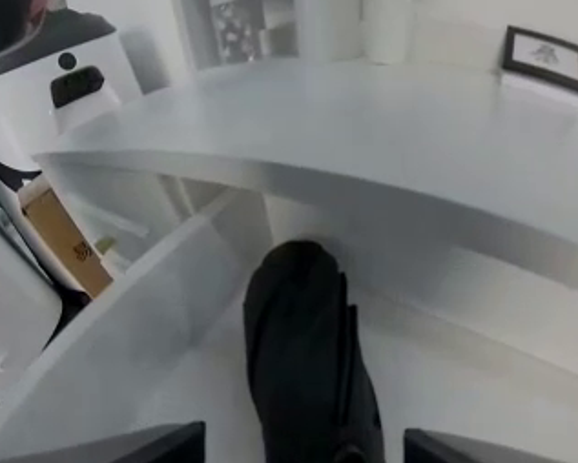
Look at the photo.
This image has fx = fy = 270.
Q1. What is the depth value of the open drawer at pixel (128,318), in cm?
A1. 14.1 centimeters.

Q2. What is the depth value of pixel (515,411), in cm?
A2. 11.7 centimeters.

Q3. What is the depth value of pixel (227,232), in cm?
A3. 19.8 centimeters.

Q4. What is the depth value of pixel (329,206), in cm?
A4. 10.1 centimeters.

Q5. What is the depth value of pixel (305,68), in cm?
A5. 39.2 centimeters.

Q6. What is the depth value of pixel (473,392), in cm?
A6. 13.4 centimeters.

